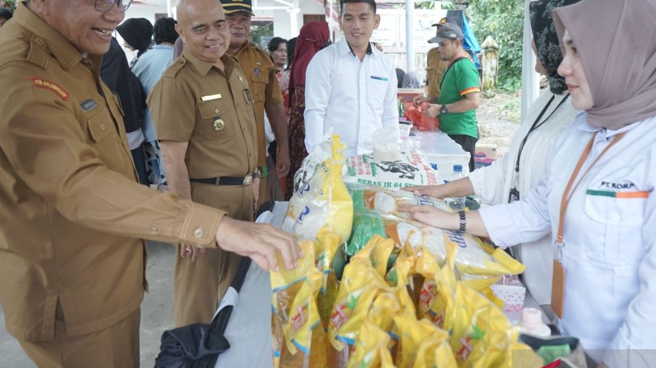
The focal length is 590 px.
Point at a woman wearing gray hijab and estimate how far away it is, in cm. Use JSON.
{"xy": [528, 147], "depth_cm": 151.8}
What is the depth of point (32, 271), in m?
1.225
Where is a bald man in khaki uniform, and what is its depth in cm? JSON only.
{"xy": [206, 147], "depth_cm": 199.3}
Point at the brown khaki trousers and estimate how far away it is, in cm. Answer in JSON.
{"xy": [215, 261], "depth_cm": 206.3}
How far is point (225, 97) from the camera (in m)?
2.018
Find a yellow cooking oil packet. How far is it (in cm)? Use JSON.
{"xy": [349, 317], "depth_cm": 95.9}
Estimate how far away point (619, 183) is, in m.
1.098
